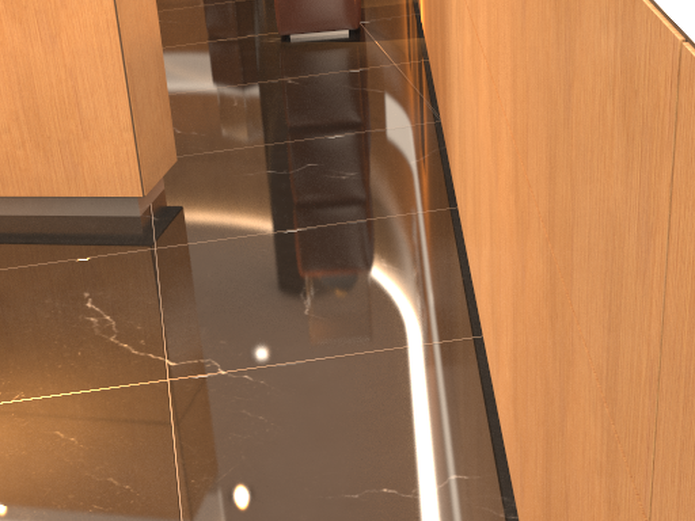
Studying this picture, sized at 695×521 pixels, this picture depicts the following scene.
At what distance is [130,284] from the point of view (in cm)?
414

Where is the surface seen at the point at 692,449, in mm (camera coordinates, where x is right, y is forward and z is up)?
(301, 1086, -167)

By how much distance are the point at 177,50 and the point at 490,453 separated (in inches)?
178

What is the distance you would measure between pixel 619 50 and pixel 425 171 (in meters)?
3.60

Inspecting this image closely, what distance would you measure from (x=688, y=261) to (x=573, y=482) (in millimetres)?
807

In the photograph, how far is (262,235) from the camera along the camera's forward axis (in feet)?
14.6

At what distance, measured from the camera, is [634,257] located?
4.27 feet

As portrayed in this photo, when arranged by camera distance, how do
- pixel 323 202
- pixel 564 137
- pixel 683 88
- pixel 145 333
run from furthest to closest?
pixel 323 202 > pixel 145 333 > pixel 564 137 > pixel 683 88

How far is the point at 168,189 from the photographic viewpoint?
4.96 m

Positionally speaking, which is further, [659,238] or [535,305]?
[535,305]

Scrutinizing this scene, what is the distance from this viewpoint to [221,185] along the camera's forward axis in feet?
16.3

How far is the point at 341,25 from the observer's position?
22.9ft

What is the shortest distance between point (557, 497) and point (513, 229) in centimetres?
66

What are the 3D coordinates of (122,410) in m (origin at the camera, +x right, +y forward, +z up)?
(-0.64, 3.36, -0.43)

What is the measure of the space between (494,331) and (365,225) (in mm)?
1491

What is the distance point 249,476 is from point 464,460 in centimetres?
54

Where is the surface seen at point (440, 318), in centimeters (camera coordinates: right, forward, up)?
(28, 376, -18)

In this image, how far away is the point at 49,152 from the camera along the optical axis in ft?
15.1

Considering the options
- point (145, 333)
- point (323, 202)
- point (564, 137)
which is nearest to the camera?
point (564, 137)

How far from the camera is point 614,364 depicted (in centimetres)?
144

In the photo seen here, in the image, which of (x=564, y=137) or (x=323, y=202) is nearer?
(x=564, y=137)

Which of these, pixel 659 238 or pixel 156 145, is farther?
pixel 156 145

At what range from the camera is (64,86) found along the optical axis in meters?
4.48
